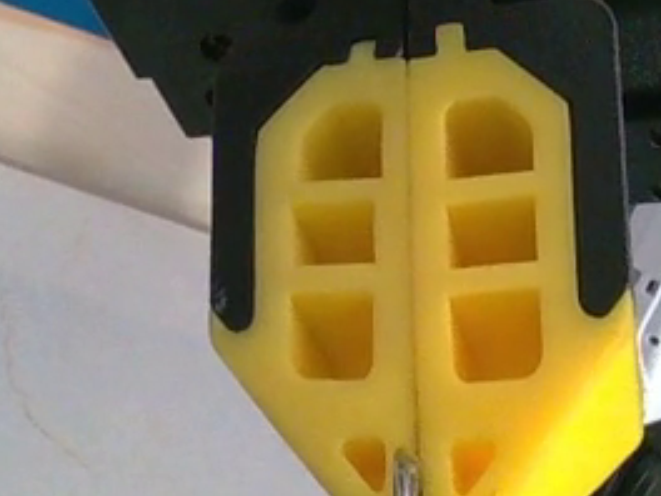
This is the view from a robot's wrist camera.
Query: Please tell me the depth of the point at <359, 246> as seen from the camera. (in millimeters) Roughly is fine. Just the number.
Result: 123
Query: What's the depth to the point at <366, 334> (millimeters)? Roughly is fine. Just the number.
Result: 119
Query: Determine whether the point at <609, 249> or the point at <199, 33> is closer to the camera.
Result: point at <609, 249>
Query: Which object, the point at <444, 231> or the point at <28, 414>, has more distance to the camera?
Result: point at <28, 414>
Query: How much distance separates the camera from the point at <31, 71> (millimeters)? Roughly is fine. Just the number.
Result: 849
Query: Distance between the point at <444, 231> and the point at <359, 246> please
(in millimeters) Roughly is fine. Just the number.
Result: 13
